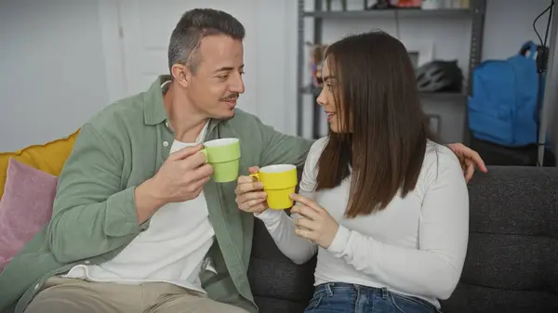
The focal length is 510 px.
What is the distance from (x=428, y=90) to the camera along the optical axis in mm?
3236

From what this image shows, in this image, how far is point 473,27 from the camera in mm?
3236

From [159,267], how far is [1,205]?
520 millimetres

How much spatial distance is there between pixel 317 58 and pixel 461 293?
2.23m

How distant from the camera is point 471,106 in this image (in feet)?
9.95

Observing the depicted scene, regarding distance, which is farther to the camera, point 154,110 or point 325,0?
point 325,0

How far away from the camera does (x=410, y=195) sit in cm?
125

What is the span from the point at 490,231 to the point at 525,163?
149 centimetres

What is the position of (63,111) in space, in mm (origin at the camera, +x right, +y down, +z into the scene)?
(-1825, -379, 4328)

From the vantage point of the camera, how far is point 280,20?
383cm

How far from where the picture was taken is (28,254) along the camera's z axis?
140cm

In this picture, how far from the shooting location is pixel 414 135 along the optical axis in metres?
1.29

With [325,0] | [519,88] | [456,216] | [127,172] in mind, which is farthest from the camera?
[325,0]

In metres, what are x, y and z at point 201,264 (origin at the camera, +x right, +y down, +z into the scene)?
(-0.23, 0.33, 1.54)

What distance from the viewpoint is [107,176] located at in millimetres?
1389

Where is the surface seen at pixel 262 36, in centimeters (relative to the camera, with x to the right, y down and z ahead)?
(-12, -92, 390)

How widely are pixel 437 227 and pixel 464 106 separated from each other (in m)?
2.45

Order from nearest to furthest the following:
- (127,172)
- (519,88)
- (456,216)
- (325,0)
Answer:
(456,216)
(127,172)
(519,88)
(325,0)

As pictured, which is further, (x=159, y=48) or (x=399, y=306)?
(x=159, y=48)

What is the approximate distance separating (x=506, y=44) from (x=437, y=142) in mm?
2500

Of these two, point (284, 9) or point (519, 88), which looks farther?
point (284, 9)

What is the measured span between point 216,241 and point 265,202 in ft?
1.11

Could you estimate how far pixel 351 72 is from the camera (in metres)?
1.25
